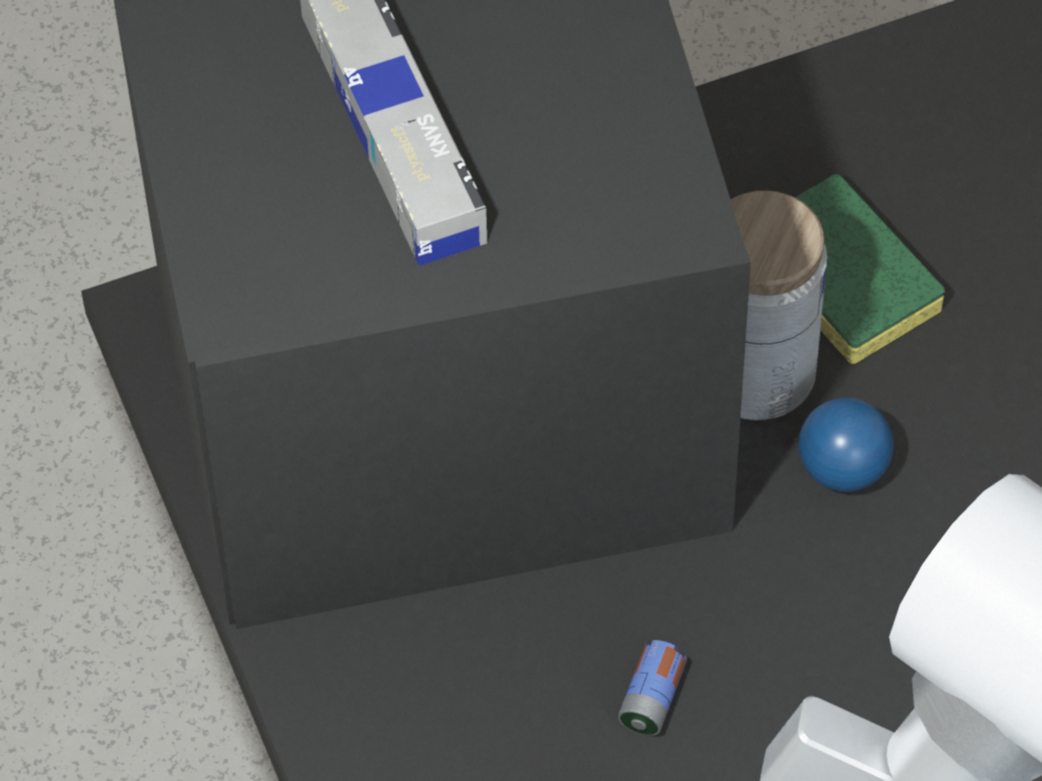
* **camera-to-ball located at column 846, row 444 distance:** 2.25 metres
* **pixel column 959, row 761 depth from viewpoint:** 1.86 metres
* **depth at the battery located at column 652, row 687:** 2.19 metres
